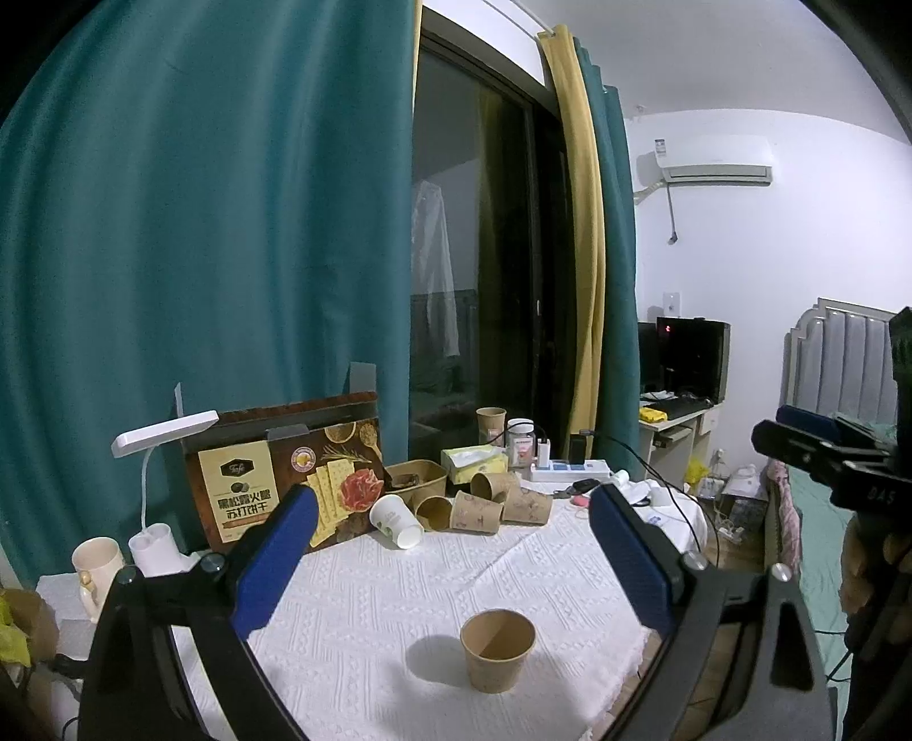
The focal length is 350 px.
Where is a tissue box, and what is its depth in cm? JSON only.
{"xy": [473, 459], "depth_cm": 73.2}
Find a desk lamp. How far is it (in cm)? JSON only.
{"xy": [166, 434], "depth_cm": 29.1}
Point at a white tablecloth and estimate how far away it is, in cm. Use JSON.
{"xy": [399, 605], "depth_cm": 42.3}
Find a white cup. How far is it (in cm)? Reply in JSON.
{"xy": [397, 522], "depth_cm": 56.1}
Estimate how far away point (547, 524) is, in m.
0.619
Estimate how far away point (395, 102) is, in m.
0.522
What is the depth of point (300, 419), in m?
0.502
